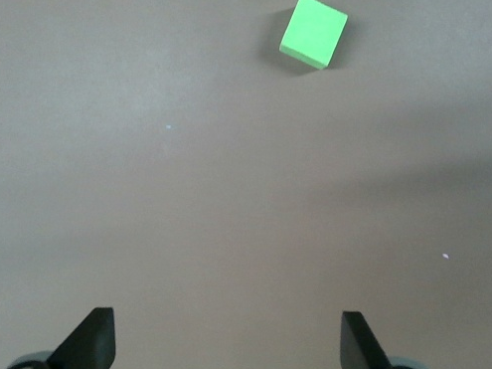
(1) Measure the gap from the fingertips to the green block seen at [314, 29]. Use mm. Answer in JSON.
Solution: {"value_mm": 377}
